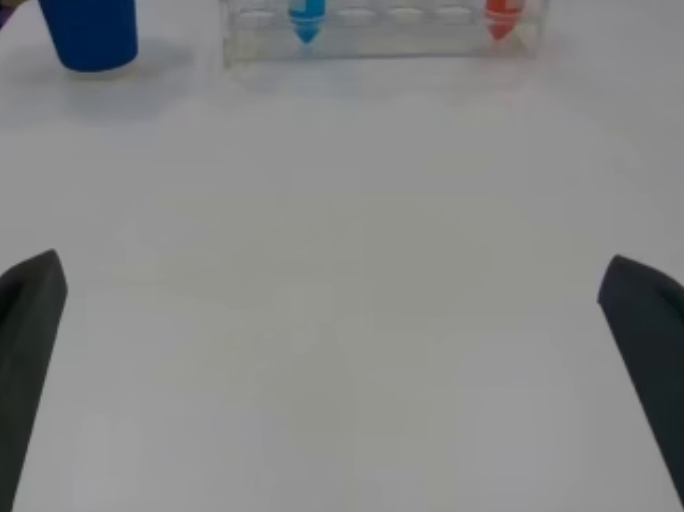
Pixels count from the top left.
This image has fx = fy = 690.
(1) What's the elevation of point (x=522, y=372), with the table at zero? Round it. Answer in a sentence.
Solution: It's 0 cm up.
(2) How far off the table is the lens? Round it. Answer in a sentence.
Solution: The camera is at 22 cm.
